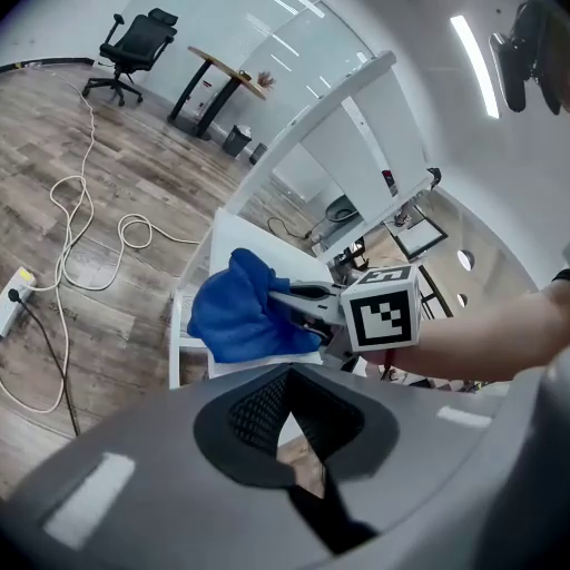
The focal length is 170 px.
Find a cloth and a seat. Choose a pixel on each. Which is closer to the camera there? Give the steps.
Cloth: at (236, 314), depth ≈ 19.6 cm
Seat: at (222, 241), depth ≈ 26.5 cm
Depths: 19.6 < 26.5
Closer to the camera: cloth
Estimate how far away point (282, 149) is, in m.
0.241
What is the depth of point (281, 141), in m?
0.230
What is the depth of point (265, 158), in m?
0.249
